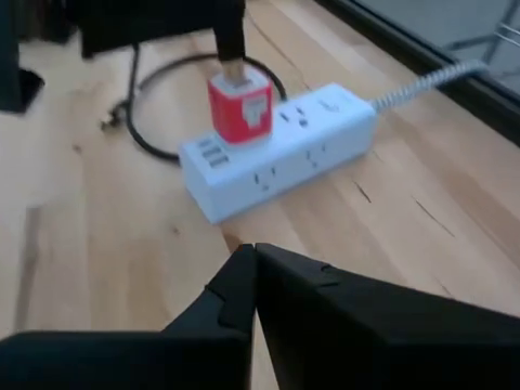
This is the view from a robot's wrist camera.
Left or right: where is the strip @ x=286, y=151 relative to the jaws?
right
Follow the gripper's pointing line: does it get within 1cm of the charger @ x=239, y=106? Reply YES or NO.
NO.
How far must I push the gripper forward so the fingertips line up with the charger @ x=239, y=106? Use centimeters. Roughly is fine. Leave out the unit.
11
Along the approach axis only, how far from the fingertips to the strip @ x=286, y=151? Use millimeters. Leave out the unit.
125
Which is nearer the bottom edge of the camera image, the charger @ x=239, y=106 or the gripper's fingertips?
The gripper's fingertips.
